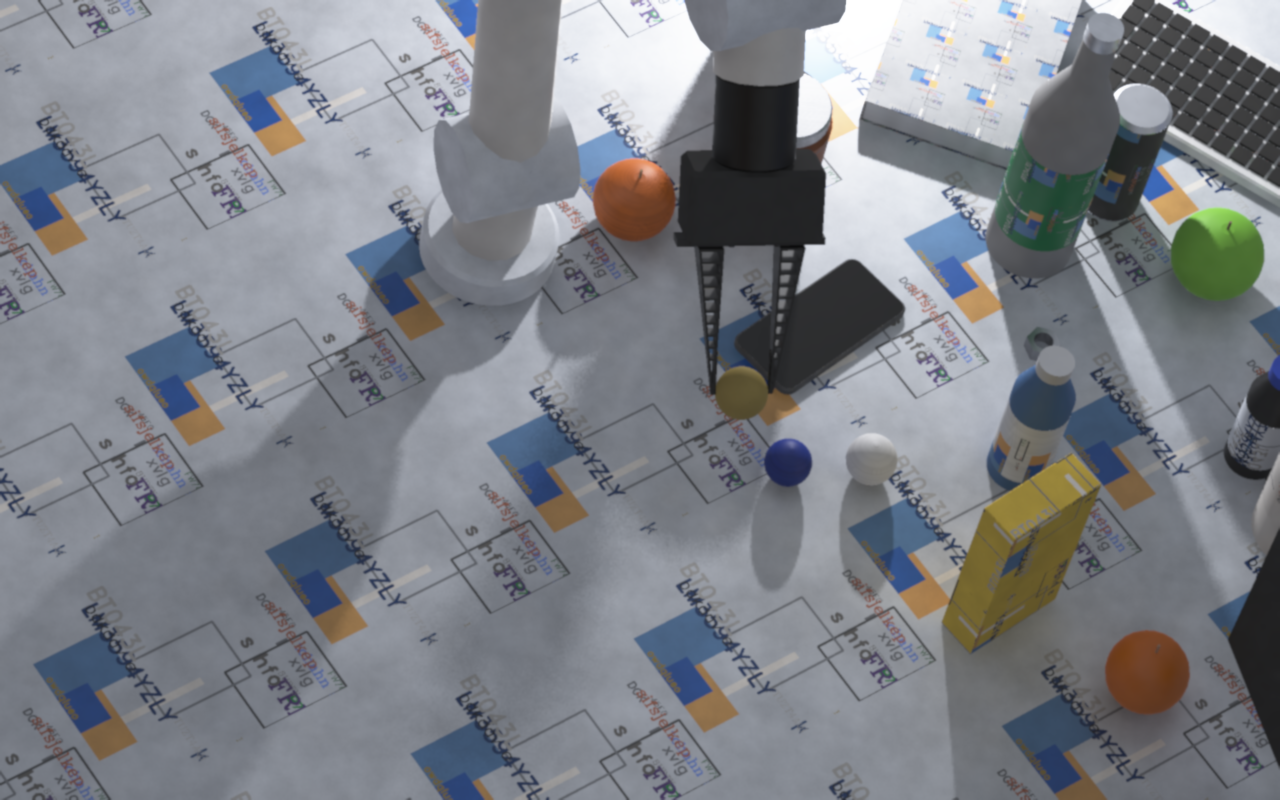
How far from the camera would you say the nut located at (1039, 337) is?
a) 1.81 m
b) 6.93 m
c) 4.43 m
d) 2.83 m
c) 4.43 m
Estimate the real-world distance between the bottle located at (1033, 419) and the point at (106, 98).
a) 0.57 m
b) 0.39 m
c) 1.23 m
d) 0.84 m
d) 0.84 m
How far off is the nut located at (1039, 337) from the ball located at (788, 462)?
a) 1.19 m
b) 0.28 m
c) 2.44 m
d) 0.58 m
b) 0.28 m
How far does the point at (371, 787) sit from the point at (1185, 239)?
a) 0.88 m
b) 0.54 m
a) 0.88 m
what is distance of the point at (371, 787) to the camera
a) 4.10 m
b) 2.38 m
a) 4.10 m
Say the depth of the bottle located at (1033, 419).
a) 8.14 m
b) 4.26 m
b) 4.26 m
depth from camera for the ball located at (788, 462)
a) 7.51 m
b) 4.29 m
b) 4.29 m
